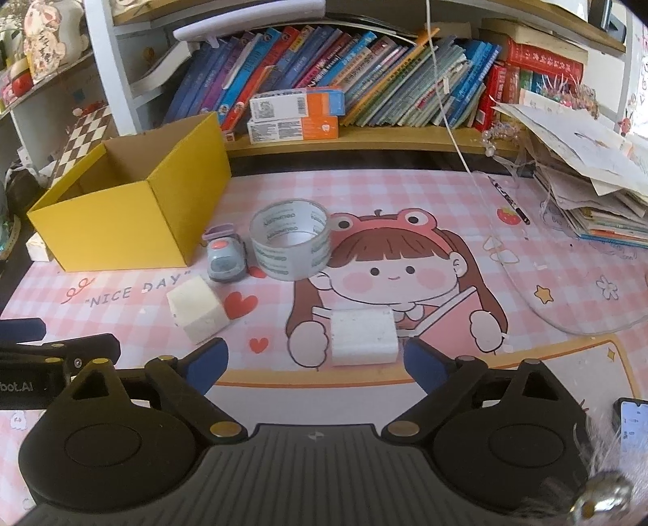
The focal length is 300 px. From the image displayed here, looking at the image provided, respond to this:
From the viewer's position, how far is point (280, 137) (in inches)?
17.95

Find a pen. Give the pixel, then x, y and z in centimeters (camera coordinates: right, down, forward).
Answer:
(510,200), at (28.9, -10.1, 36.8)

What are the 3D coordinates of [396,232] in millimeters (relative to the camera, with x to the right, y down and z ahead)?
(95, -44, 342)

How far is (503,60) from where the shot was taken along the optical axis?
37.2cm

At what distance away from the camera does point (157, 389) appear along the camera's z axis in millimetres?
69

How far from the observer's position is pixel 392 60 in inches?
15.83

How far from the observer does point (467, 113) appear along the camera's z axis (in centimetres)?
44.9

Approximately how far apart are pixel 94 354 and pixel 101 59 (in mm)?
477

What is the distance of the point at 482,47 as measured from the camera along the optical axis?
0.361 m

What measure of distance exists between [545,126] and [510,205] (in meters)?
0.133

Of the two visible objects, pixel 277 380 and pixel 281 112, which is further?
pixel 281 112

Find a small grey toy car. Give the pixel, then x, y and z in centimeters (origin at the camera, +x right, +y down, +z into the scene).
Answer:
(225, 259), at (-8.7, -1.0, 28.6)

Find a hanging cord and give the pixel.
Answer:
[455, 144]

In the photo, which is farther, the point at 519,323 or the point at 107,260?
the point at 107,260

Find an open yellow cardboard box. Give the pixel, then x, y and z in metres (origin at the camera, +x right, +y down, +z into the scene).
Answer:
(122, 227), at (-0.213, -0.047, 0.284)

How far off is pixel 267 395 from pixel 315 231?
0.194 meters

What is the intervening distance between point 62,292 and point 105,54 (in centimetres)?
37.6

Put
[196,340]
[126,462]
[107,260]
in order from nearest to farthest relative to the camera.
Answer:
[126,462] < [196,340] < [107,260]

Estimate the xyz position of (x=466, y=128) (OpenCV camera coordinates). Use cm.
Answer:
(29.1, -27.1, 48.1)

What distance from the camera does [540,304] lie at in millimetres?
249

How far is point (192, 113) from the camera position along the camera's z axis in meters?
0.474
